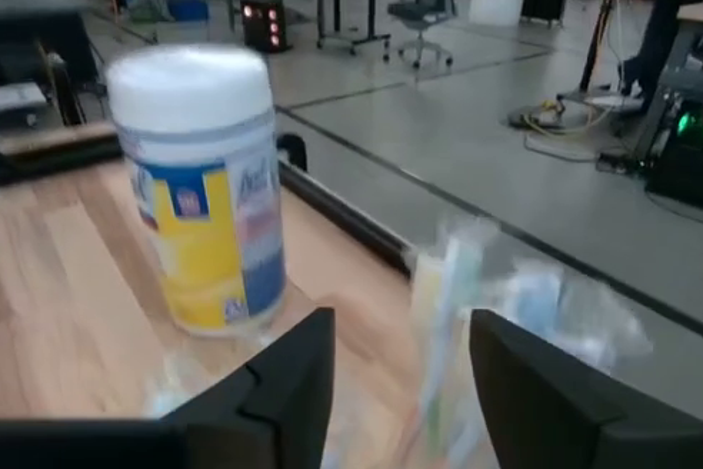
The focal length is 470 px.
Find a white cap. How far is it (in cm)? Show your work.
Position in the image: (182, 87)
Edge pixels: (109, 91), (269, 85)
Span in the image = √((269 - 109)² + (91 - 85)²) = 160 px
Physical span ≈ 10.0 cm
Depth = focal length · physical span / span in the image = 470 · 10.0 / 160 = 29.4 cm
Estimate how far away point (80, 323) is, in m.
0.404
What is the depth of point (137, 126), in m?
0.290
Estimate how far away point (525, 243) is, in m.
2.104
